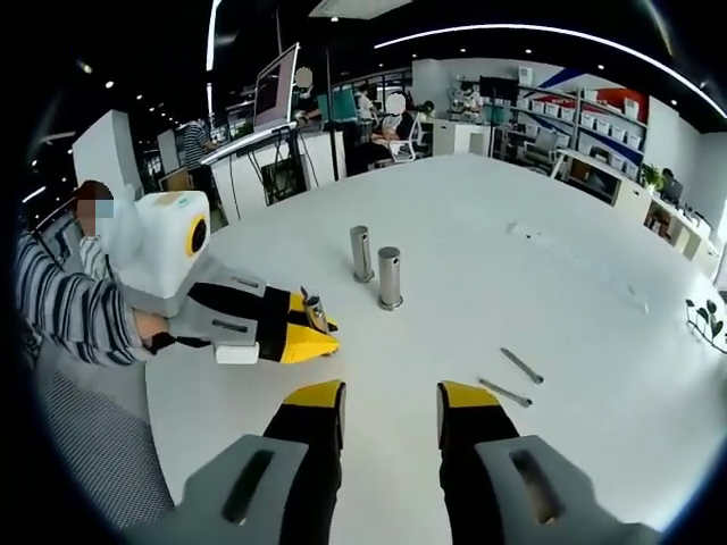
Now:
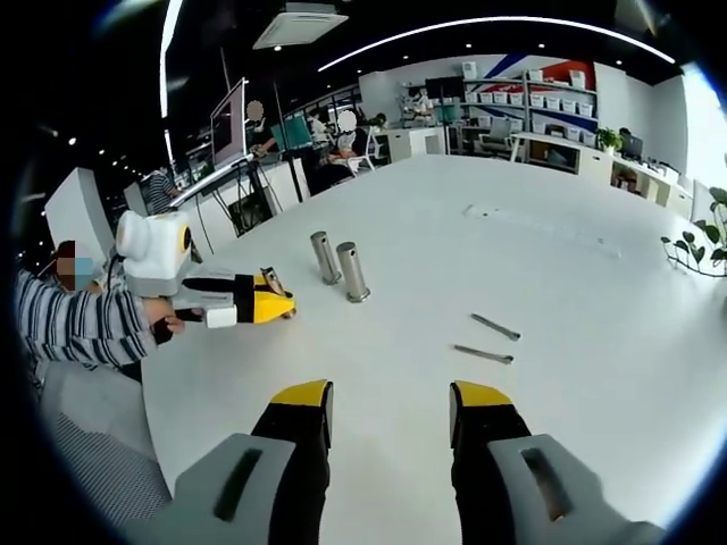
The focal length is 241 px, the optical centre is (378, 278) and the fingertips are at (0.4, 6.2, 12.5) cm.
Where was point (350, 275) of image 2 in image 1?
[387, 282]
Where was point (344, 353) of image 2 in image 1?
[369, 362]
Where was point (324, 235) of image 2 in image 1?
[365, 232]
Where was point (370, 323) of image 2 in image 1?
[400, 334]
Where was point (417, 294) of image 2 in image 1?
[451, 313]
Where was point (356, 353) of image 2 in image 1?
[380, 367]
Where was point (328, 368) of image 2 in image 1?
[349, 373]
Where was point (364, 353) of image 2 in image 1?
[388, 368]
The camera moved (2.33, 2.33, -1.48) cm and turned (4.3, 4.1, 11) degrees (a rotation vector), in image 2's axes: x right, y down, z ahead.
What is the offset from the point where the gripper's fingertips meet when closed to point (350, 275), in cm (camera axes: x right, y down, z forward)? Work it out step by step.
In image 1: (387, 282)
Lens distortion: small
Without the rotation = (387, 282) rotated by (-4.3, -4.1, -11) degrees = (372, 300)
Parallax in y = 300 - 275 = 25 px
Pixels from centre = 300 - 278 = 22 px
Depth = (focal length * move down - pixels from centre * move ahead) / parallax = (241 * 2.33 - 22 * (-1.48)) / 25 = (561.53 - (-32.56)) / 25 = 594.09 / 25 = 23.8 cm
Right of the camera = (x - centre x) * depth / focal length = (350 - 378) * 23.8 / 241 = -2.8 cm
Down from the camera = (y - centre y) * depth / focal length = (275 - 278) * 23.8 / 241 = -0.3 cm
Offset = (right, down, depth) - fingertips = (-2.8, -0.3, 23.8) - (0.4, 6.2, 12.5) = (-3.2, -6.5, 11.3) cm
Would closing now pinch that exact spot? no
